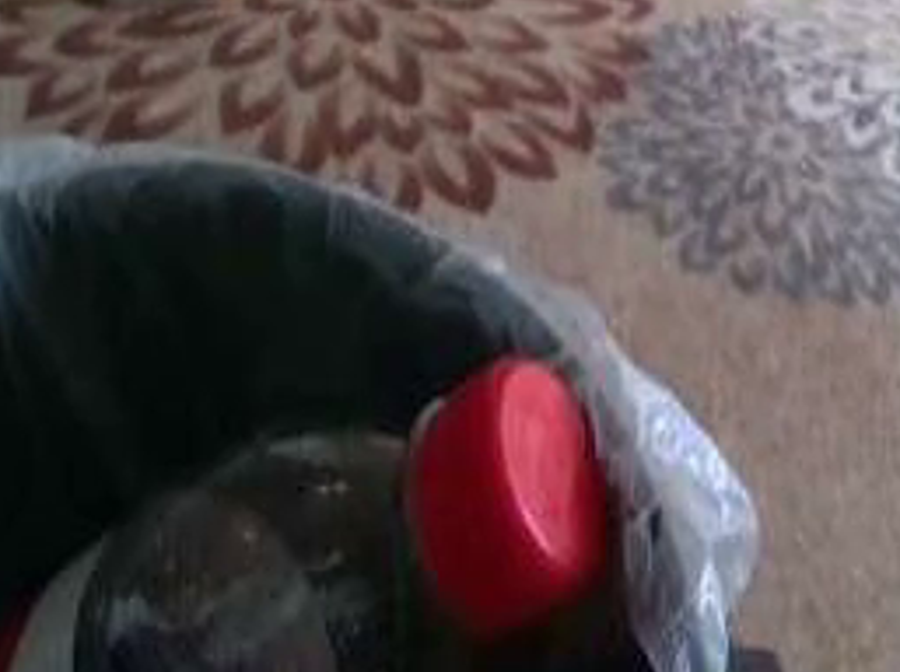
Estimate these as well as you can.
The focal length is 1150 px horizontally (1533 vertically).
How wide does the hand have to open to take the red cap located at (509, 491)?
around 3.0 cm
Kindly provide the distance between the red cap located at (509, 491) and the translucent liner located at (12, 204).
around 11.9 cm
